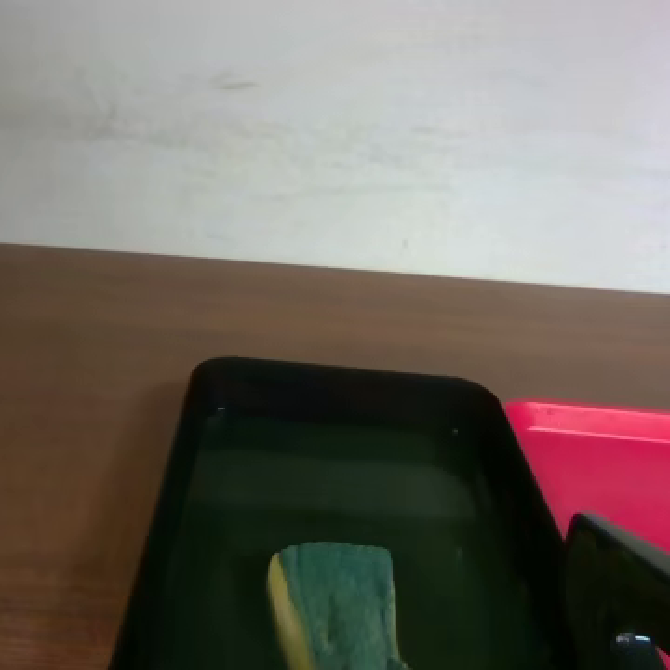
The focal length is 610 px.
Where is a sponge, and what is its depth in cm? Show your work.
Location: (332, 594)
Endpoints: (272, 606), (395, 606)
Apparent size = 395 - 272 = 123 px
Actual size: about 5.2 cm
Distance from the camera = focal length * actual size / apparent size = 610 * 5.2 / 123 = 25.8 cm
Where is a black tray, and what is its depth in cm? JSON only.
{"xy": [335, 455], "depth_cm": 37.2}
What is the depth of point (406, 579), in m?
0.296
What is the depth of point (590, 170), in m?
0.575
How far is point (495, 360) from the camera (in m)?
0.495
